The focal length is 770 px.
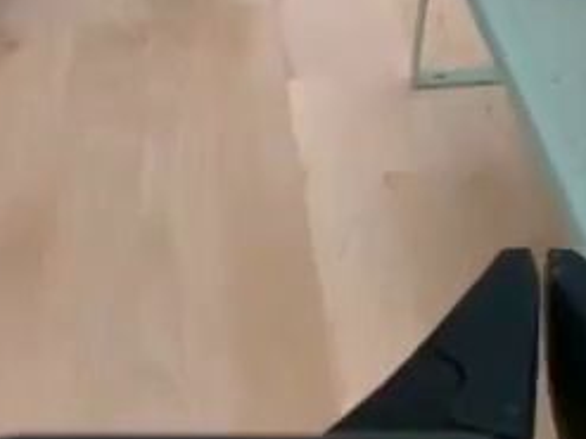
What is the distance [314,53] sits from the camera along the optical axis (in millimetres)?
559

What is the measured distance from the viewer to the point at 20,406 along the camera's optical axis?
0.39m

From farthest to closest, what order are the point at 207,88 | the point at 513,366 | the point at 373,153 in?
the point at 207,88
the point at 373,153
the point at 513,366

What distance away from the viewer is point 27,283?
436 mm

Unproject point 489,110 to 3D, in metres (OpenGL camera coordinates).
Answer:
(0.135, 0.074, -0.513)

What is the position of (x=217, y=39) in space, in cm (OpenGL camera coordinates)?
(-5.2, 13.1, -57.2)

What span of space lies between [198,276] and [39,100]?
7.15 inches

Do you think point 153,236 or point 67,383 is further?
point 153,236

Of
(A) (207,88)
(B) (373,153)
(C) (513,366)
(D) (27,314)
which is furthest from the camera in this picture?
(A) (207,88)

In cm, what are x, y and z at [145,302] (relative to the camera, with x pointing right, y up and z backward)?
(-7.2, -4.1, -42.5)

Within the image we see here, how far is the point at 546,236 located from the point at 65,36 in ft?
1.19

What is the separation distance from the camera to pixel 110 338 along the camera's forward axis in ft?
1.35

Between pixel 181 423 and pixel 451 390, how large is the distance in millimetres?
328

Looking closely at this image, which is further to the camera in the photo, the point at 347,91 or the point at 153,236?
the point at 347,91

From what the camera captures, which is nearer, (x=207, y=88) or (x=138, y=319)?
(x=138, y=319)

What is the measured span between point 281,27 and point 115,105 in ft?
0.44

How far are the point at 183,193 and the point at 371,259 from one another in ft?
0.39

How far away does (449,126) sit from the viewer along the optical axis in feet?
1.65

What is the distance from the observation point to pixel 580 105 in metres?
0.31

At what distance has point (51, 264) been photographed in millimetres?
443

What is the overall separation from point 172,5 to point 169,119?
130mm

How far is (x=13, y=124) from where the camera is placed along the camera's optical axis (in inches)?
20.39

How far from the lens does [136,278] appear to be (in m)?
0.43
